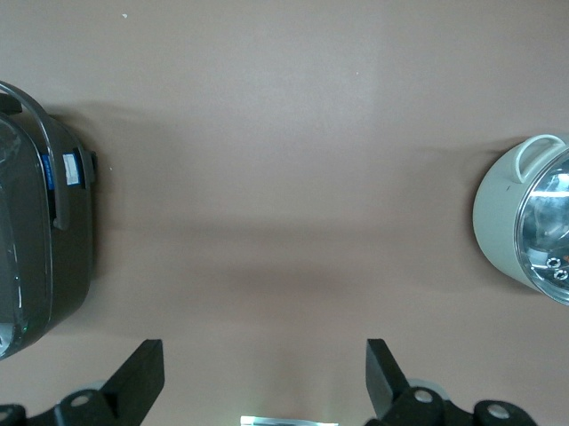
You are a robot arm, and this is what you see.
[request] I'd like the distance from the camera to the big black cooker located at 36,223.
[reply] 430 mm
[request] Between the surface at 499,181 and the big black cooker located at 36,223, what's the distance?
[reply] 641 mm
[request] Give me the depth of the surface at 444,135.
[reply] 561 mm
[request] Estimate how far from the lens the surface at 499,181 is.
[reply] 510 mm
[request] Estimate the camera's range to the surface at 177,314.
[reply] 625 mm
